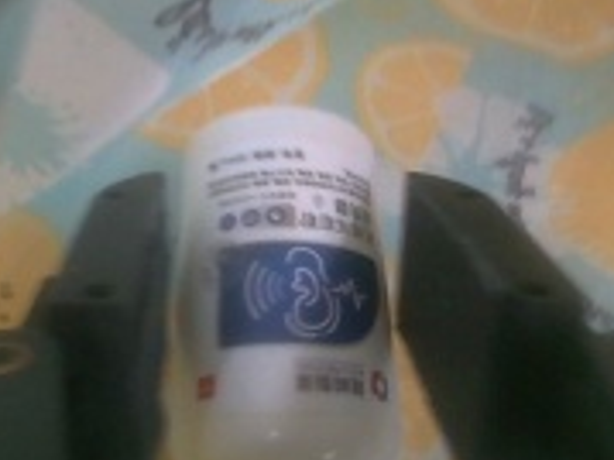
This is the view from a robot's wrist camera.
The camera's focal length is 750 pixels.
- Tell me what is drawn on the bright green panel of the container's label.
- The panel is dark blue, not bright green, and it shows a white outline of an ear with wavy lines.
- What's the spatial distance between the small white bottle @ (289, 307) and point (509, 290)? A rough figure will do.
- 24 mm
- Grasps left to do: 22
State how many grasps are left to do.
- There are 22 grasps left to do.
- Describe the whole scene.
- A white cylindrical container with small dark print and a blue panel sits between two dark gripper jaws. Beneath it is a pale blue-green surface decorated with citrus slices and dark script-like lettering. The image is rather blurry.
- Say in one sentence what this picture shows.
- A white bottle with a printed label lies between two dark gripper fingers on a cloth patterned with orange slices.
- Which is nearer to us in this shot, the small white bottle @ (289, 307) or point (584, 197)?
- the small white bottle @ (289, 307)
